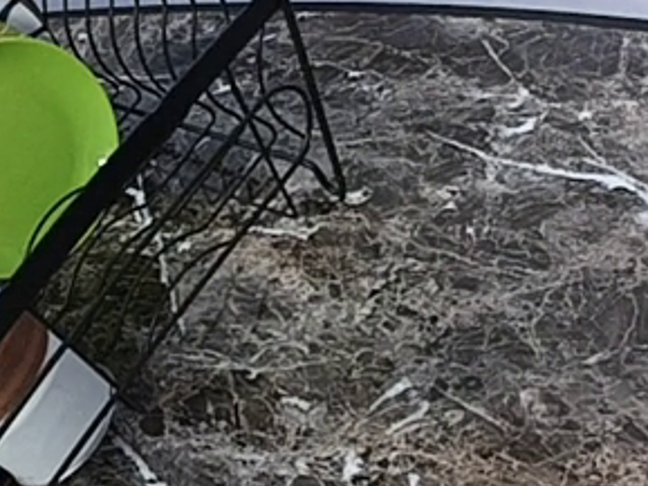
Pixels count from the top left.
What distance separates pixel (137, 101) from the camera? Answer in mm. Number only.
572
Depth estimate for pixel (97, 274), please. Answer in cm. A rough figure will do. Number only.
47
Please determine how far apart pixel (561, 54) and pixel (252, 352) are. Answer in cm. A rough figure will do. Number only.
27
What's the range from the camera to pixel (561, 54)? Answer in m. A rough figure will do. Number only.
0.47
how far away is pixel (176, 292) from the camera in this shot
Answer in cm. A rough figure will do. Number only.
45
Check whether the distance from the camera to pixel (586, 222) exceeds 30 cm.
Yes
